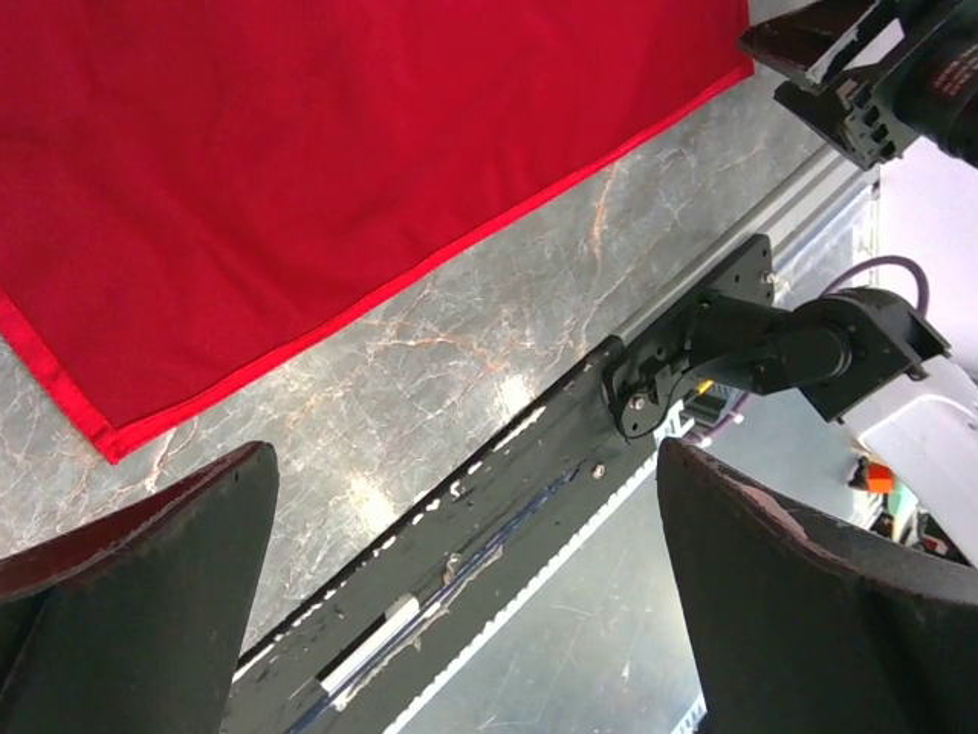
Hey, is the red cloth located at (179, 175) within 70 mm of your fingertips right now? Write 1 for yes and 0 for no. 0
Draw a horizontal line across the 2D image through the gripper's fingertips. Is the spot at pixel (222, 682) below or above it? below
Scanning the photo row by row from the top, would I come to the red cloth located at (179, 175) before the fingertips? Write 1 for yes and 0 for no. 1
